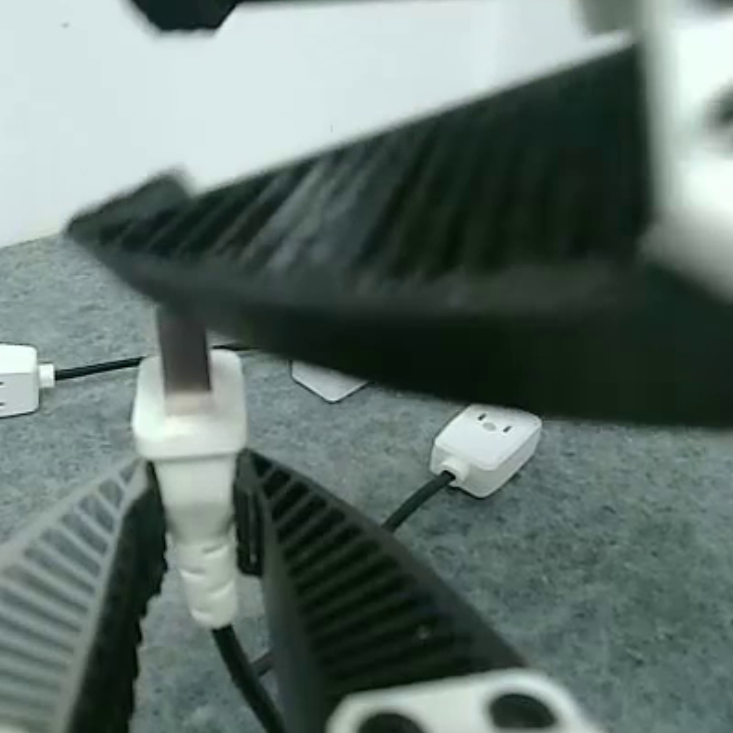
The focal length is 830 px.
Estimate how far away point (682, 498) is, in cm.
35.8
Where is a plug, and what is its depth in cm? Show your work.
Location: (482, 447)
Edge pixels: (456, 416), (513, 473)
Span in pixels = sqrt((513 - 456)^2 + (473 - 416)^2) = 81 px
Physical span ≈ 3.3 cm
Distance = focal length * physical span / span in pixels = 830 * 3.3 / 81 = 33.8 cm
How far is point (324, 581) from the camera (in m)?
0.095
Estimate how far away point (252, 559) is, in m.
0.113
